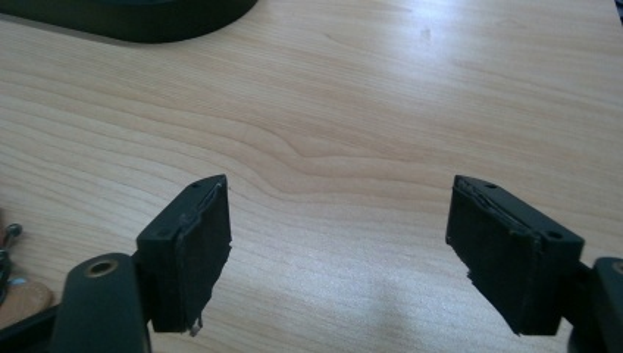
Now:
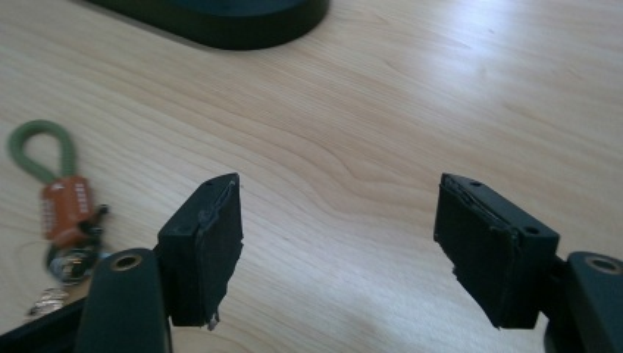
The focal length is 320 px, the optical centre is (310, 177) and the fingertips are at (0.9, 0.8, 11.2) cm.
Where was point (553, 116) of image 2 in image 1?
[502, 67]
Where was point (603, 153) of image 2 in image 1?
[556, 97]
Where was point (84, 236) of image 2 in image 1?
out of view
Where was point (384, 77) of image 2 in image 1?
[324, 50]
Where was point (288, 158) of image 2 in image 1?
[227, 145]
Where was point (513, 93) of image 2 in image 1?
[460, 49]
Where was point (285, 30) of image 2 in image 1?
[216, 15]
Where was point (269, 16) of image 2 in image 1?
[193, 1]
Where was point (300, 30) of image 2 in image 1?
[232, 14]
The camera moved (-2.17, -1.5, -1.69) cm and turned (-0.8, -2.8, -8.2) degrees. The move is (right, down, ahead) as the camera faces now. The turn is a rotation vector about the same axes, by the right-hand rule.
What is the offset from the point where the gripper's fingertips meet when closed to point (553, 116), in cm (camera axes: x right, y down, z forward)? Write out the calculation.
Match in image 1: (502, 67)
Lens distortion: small
Corrected for the turn = (502, 67) rotated by (0.8, 2.8, 8.2) degrees = (540, 89)
Disparity in y = 89 − 116 = -27 px
Pixels from centre = 89 − 177 = -88 px
Depth = (focal length × move down − pixels from centre × move ahead) / disparity = (320 × (-1.5) − (-88) × (-1.69)) / (-27) = (-480 − 148.72) / (-27) = -628.72 / (-27) = 23.3 cm
Right of the camera ≈ 17.9 cm
Down from the camera ≈ -4.4 cm
Offset = (right, down, depth) − fingertips = (17.9, -4.4, 23.3) − (0.9, 0.8, 11.2) = (17.0, -5.2, 12.1) cm
Is that point where the fingertips would close? no
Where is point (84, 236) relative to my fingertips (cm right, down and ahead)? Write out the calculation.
Match in image 1: out of view, so can't triangulate
Depth by eye ≈ 16.3 cm
Right of the camera = (x − centre x) × depth / focal length = (84 − 310) × 16.3 / 320 = -11.5 cm
Down from the camera = (y − centre y) × depth / focal length = (236 − 177) × 16.3 / 320 = 3.0 cm
Offset = (right, down, depth) − fingertips = (-11.5, 3.0, 16.3) − (0.9, 0.8, 11.2) = (-12.4, 2.2, 5.1) cm
Is that point where the fingertips would close? no
